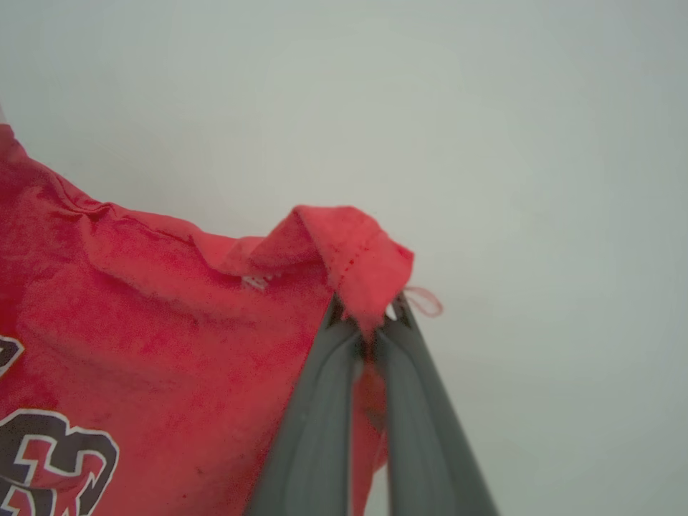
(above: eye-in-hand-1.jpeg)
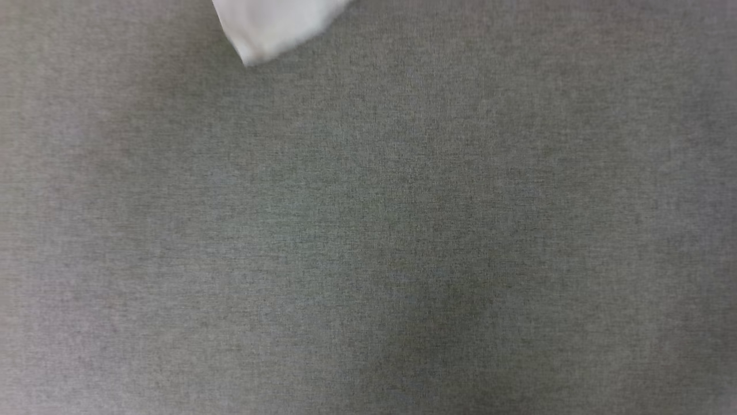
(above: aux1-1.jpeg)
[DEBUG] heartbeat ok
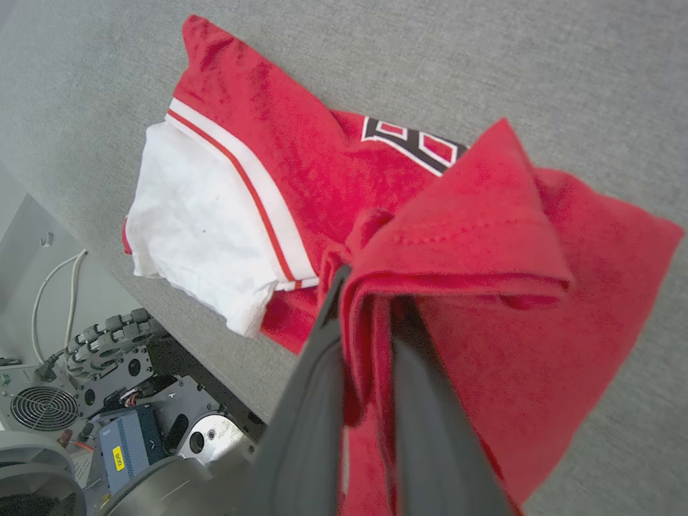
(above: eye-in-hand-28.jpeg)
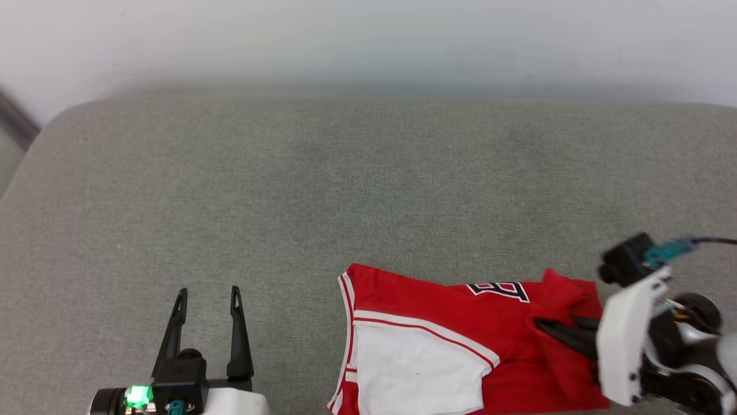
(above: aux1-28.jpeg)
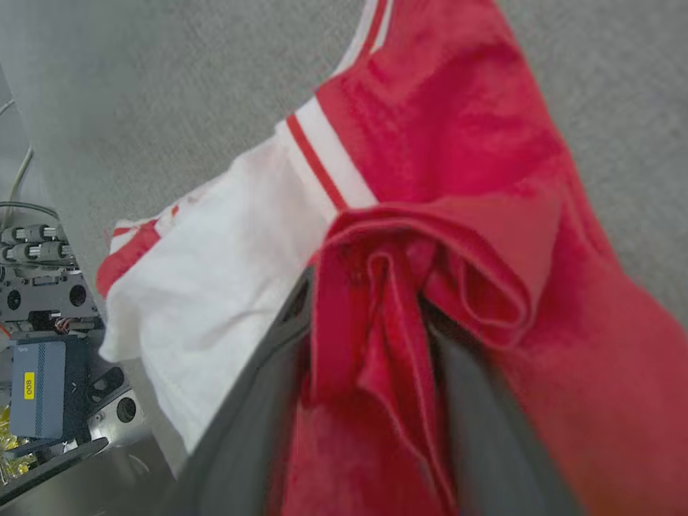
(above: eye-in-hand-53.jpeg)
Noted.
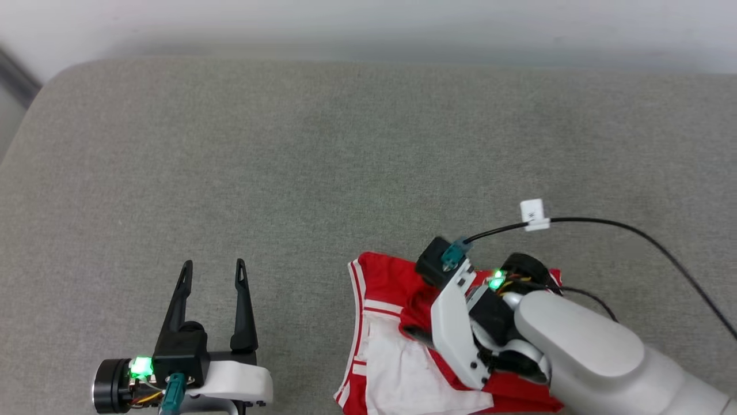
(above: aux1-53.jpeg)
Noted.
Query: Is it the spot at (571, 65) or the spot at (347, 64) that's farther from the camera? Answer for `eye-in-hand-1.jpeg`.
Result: the spot at (347, 64)
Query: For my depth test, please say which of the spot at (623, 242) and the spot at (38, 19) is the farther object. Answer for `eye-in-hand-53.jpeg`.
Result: the spot at (38, 19)
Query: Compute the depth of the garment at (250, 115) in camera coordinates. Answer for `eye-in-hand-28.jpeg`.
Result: around 207mm
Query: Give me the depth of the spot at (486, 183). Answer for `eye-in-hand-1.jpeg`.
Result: around 337mm
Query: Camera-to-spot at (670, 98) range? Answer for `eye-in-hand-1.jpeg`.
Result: around 281mm
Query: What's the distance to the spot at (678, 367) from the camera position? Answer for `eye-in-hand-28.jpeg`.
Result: around 135mm
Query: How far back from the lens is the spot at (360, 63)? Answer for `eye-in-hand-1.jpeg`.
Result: around 344mm
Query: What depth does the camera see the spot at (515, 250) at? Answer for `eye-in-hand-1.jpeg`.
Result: around 342mm
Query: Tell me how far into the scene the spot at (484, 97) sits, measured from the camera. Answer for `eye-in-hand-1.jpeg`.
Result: around 321mm
